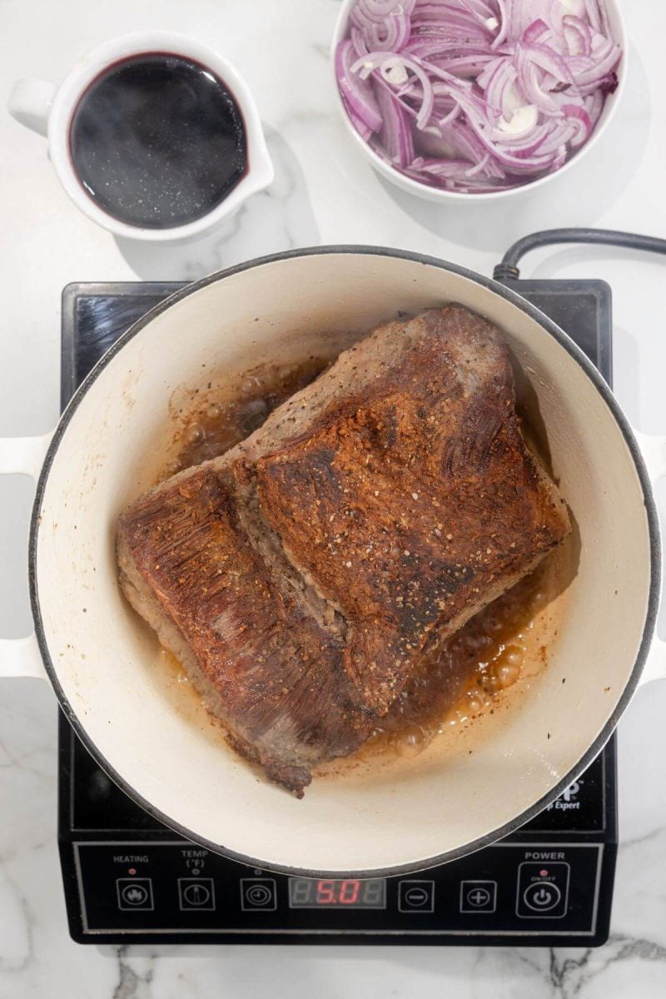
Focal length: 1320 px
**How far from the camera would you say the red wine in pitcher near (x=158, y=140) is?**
67.2 centimetres

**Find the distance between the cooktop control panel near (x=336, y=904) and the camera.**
67.9 centimetres

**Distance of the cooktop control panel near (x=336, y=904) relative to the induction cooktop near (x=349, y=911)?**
0.8 centimetres

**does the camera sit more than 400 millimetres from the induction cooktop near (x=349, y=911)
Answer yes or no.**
yes

